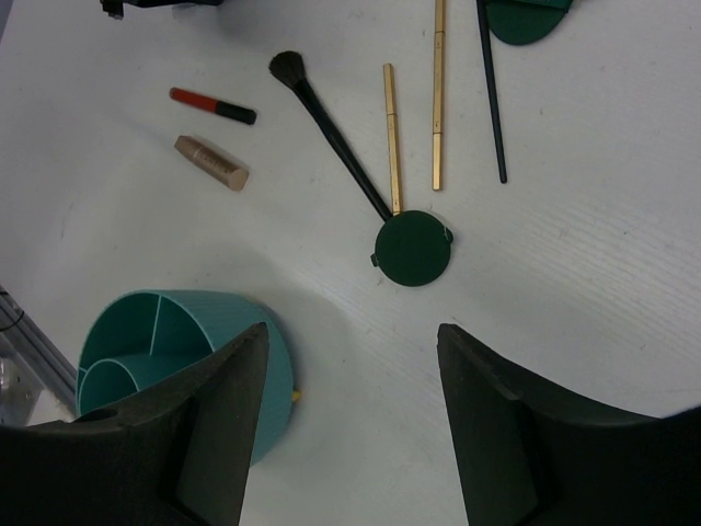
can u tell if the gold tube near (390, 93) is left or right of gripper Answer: Right, as far as I can tell.
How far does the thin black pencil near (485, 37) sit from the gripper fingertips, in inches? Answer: 9.7 in in a straight line.
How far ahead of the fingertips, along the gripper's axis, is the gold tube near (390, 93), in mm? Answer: Approx. 226 mm.
